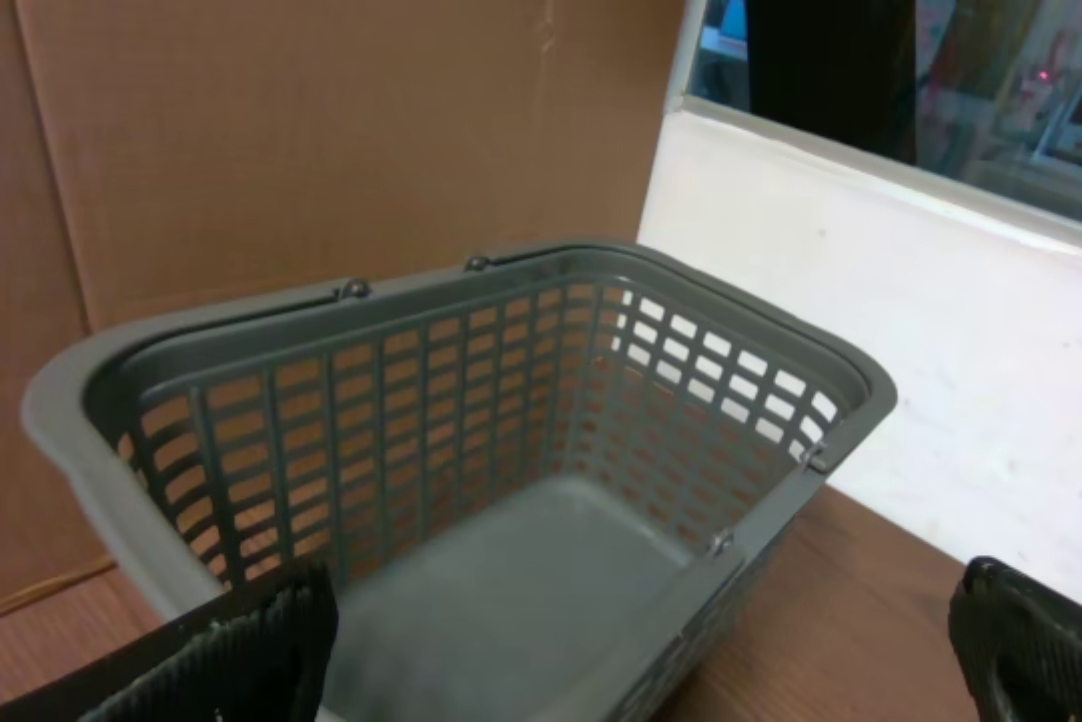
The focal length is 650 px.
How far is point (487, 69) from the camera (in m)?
0.564
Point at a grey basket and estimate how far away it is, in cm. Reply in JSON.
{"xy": [277, 428], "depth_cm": 38.4}
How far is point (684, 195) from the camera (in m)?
0.821
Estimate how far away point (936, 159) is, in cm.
67.3
